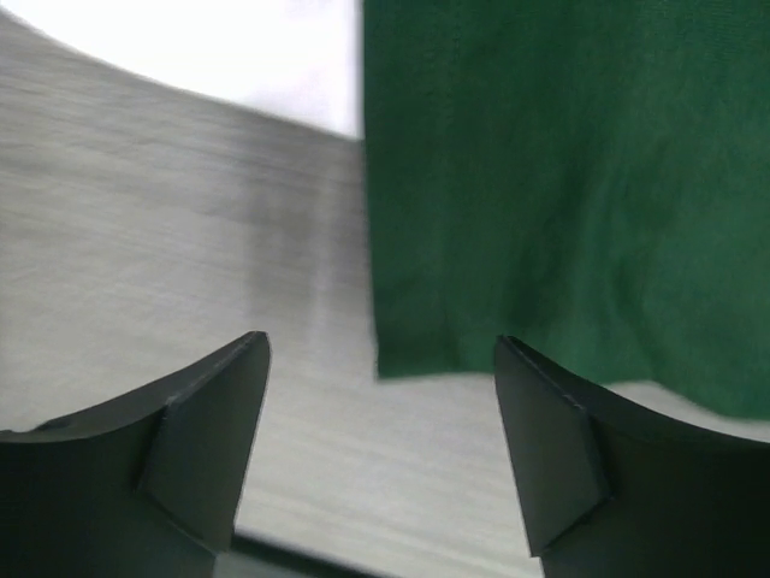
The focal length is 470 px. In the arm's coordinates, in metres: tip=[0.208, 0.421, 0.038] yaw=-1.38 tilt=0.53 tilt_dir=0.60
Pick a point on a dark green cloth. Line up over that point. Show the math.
Dark green cloth: pixel (568, 151)
Where the gripper would land: (389, 323)
Error right in the image ≈ 0.050 m
Error up in the image ≈ 0.060 m
Image right, in the arm's axes = (cos(yaw), sin(yaw)) = (cos(-1.38), sin(-1.38)) = (0.190, -0.982)
Image up, in the arm's axes = (-sin(yaw), cos(yaw)) = (0.982, 0.190)
Move = error right · image right + error up · image up = 0.050 · (0.190, -0.982) + 0.060 · (0.982, 0.190) = (0.068, -0.038) m
Goal = tip + move = (0.208, 0.421) + (0.068, -0.038) = (0.276, 0.383) m
Length of the move = √(0.068² + (-0.038)²) = 0.078 m
Lined up to begin with (within 0.02 m)? 0.078 ≥ 0.02, so no
